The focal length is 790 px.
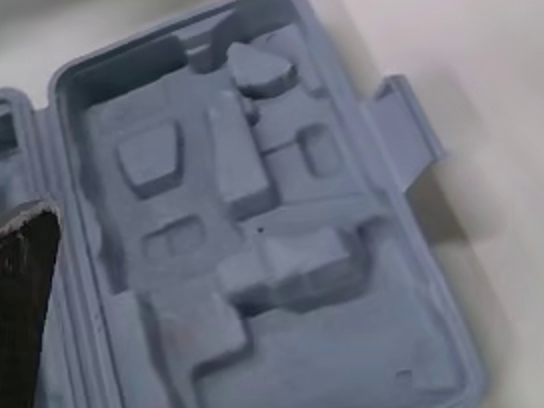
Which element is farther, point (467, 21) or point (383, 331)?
point (467, 21)

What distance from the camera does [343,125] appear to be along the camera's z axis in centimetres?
31.2

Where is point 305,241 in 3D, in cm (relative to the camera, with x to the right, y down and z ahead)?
(1.2, 1.3, 29.1)

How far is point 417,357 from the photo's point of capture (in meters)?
0.274

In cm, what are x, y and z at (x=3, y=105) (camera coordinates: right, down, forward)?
(-12.0, -4.4, 34.4)

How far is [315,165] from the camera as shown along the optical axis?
312mm

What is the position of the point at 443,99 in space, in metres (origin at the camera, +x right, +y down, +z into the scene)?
(0.072, -0.044, 0.327)

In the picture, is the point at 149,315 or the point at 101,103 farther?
the point at 101,103

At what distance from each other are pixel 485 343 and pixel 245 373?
85mm

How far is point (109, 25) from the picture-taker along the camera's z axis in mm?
383

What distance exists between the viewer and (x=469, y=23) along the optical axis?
34.2 centimetres

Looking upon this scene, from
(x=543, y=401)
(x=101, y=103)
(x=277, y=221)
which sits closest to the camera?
(x=543, y=401)

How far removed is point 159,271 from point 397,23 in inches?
6.04

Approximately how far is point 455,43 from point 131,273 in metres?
0.170

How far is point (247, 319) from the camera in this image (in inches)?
11.50

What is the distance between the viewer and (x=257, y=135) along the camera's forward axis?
0.324 m

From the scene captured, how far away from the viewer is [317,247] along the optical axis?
0.287 metres

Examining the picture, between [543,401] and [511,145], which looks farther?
[511,145]

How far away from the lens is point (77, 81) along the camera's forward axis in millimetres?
347

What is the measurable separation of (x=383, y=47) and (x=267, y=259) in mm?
117

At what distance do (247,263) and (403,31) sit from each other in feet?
0.433

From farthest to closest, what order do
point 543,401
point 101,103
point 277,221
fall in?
point 101,103, point 277,221, point 543,401

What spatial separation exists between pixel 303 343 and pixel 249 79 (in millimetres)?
117
